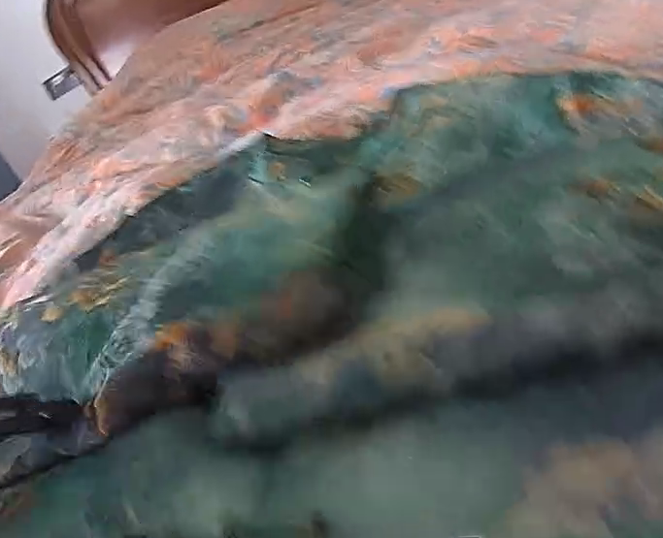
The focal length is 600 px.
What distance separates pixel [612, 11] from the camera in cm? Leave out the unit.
58
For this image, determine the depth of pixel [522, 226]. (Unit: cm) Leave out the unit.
28
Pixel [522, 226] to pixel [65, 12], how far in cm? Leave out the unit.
199
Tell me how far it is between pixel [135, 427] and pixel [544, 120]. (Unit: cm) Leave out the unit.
31
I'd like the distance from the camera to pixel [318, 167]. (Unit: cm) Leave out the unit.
46
